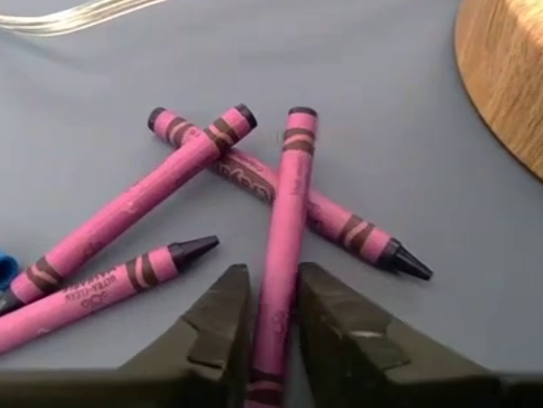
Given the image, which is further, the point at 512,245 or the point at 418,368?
the point at 512,245

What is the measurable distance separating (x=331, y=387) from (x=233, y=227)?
0.163ft

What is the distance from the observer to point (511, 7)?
0.376 ft

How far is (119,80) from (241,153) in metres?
0.059

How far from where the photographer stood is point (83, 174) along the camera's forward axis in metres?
0.129

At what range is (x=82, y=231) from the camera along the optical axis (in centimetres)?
10.9

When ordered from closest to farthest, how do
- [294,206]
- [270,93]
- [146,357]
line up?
[146,357] < [294,206] < [270,93]

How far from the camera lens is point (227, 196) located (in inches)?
4.83

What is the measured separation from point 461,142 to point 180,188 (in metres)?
0.082

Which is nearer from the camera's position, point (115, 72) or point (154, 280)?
point (154, 280)

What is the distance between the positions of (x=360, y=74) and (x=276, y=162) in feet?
0.136

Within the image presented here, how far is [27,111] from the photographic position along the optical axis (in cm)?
14.3

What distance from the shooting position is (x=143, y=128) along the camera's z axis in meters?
0.136

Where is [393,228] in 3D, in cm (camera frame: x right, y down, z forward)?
(3.2, 0.7, 11.5)

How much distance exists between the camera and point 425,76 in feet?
0.451

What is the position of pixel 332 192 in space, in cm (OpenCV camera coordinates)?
(1.7, -0.3, 12.1)

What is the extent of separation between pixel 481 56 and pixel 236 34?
0.079 m

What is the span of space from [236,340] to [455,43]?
0.405ft

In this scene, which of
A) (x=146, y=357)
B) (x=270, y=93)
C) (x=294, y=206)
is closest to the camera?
(x=146, y=357)

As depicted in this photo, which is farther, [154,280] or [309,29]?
[309,29]

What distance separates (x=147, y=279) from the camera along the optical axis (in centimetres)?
10.5

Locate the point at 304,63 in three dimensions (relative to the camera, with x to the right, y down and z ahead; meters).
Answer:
(0.010, -0.047, 0.144)

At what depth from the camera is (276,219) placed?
10.4cm
